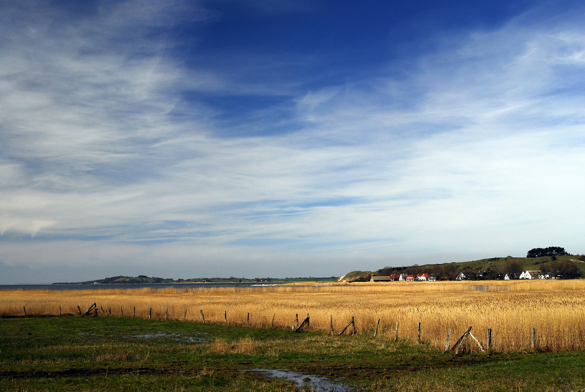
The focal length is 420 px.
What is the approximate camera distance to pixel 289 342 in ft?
83.7

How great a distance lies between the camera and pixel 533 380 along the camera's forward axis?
13.9 metres

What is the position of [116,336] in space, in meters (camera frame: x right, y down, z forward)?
(-12.16, 9.69, 28.73)

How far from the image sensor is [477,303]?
3700 cm

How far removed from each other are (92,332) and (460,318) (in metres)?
25.7

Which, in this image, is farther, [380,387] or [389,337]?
[389,337]

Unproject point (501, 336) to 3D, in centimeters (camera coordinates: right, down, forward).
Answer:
(1043, 699, 2077)

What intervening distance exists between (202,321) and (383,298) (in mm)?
29643

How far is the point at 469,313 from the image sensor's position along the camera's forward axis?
83.5 ft

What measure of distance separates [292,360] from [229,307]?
2674cm

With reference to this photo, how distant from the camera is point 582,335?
66.2 feet

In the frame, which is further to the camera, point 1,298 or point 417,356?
point 1,298

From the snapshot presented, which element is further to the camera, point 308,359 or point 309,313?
point 309,313

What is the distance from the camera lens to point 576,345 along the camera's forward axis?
19953 mm

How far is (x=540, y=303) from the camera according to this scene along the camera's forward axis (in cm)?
3008

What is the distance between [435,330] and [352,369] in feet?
31.1

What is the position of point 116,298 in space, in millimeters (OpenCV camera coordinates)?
(-28848, 16743, 68312)

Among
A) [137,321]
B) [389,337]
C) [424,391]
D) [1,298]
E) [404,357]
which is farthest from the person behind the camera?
[1,298]

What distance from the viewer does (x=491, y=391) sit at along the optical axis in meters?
12.6

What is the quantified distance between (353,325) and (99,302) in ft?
140

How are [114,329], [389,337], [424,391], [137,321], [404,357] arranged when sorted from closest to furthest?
[424,391] → [404,357] → [389,337] → [114,329] → [137,321]

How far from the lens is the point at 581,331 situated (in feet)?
66.8

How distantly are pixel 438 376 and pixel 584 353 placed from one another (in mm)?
8278
